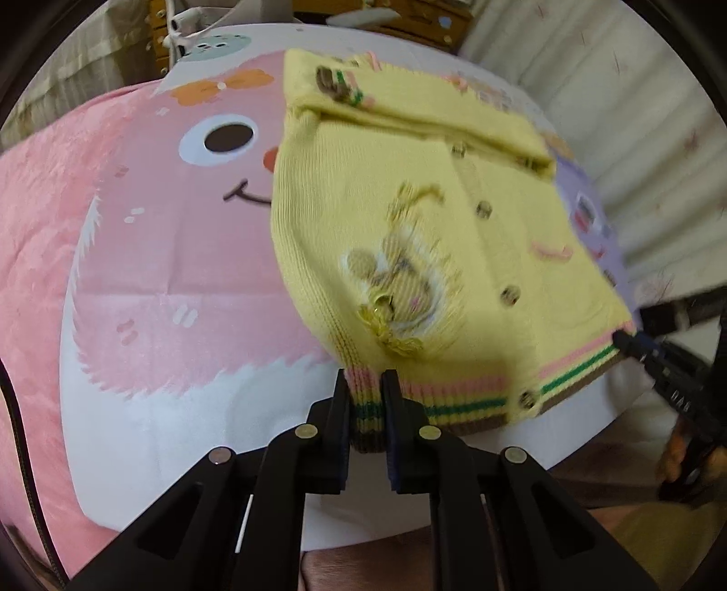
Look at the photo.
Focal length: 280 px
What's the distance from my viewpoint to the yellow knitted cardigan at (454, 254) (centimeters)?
18.8
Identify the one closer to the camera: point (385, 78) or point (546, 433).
point (546, 433)
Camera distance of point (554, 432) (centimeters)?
18.8
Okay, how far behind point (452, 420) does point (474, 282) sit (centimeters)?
3.1
